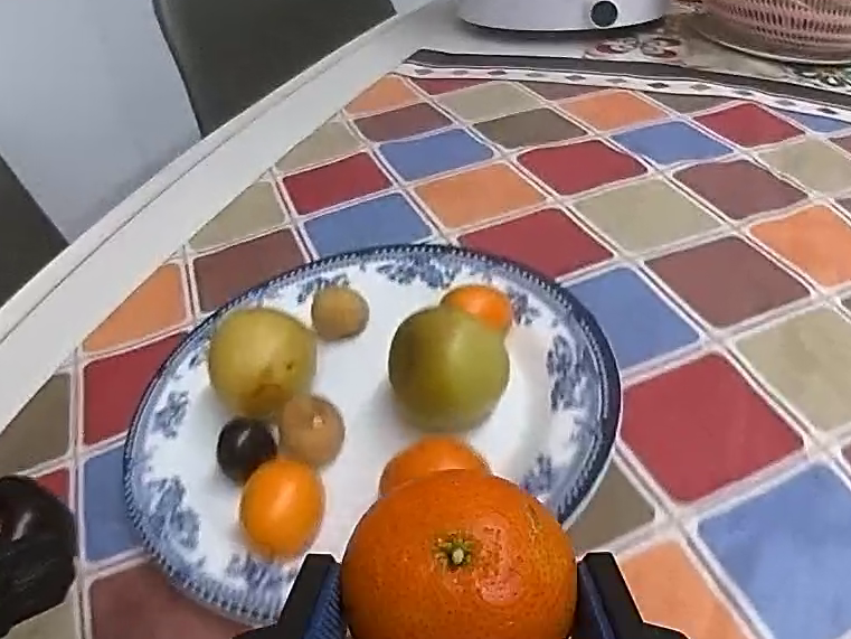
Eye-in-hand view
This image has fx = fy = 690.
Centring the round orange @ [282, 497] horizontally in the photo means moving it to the right.
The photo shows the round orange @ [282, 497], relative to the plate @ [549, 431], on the left.
